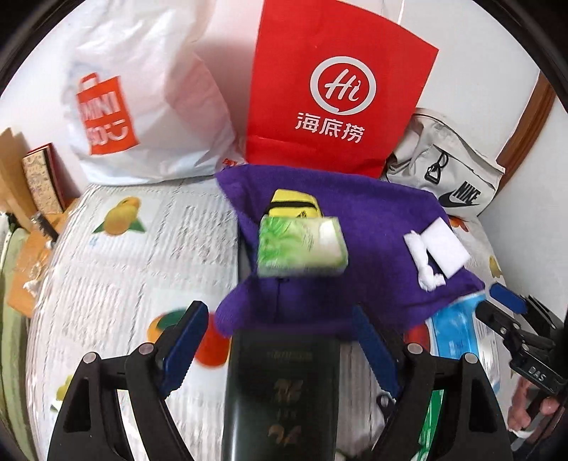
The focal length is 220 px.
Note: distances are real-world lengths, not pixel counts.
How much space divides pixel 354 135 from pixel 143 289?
1.083 feet

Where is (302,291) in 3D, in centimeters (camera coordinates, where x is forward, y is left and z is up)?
(22.1, -2.3, -4.6)

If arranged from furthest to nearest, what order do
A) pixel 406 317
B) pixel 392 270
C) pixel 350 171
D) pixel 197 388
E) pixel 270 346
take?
pixel 350 171 > pixel 392 270 > pixel 406 317 > pixel 197 388 > pixel 270 346

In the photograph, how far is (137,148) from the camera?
0.188 metres

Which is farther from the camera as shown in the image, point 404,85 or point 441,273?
point 441,273

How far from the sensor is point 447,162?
28.4 centimetres

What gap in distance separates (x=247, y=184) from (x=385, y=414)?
1.013ft

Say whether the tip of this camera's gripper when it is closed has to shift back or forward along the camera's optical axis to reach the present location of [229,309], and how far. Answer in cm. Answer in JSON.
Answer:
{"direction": "forward", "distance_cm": 3.6}

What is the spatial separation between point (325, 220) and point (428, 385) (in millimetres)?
165

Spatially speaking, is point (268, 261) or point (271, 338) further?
point (268, 261)

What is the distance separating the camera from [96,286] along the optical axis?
0.178 meters

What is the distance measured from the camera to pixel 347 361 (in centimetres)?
19.3

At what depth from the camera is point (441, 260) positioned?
0.251 m

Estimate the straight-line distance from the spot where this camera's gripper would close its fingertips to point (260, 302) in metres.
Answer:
0.069

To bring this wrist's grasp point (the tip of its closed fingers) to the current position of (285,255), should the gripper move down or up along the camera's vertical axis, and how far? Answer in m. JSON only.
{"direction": "up", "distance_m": 0.028}

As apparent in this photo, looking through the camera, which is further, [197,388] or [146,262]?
[146,262]

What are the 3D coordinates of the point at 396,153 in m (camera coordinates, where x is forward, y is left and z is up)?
(0.315, -0.202, 0.163)

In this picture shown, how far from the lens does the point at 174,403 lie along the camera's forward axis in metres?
0.141

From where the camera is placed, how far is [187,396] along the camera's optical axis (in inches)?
5.82

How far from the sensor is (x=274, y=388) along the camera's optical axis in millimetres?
118

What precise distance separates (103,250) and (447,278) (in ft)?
1.550

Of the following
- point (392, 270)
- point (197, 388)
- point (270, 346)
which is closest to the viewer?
point (270, 346)

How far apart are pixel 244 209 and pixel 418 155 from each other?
321 millimetres

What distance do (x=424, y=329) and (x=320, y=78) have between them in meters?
0.343

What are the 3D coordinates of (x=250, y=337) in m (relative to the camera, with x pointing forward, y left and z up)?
(0.135, 0.020, -0.061)

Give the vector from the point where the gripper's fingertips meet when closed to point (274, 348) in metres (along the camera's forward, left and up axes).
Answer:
(0.003, 0.004, -0.033)

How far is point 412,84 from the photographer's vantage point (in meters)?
0.189
